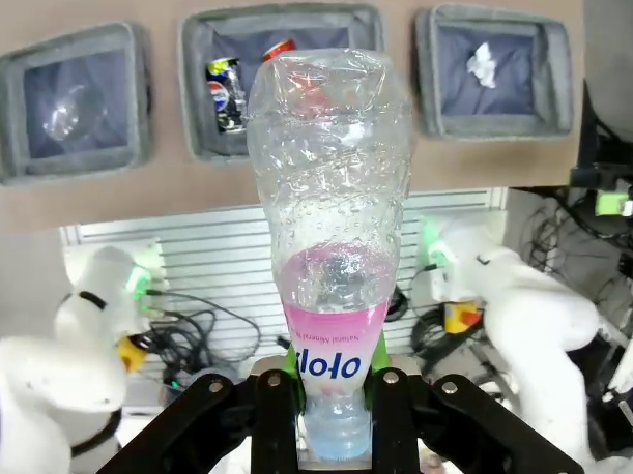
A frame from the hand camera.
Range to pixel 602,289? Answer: About 209.3 cm from the camera.
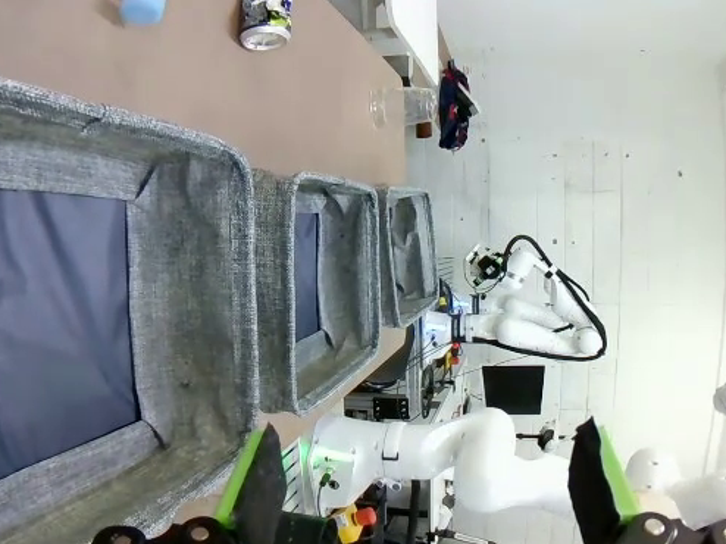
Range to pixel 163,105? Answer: About 39.6 cm from the camera.
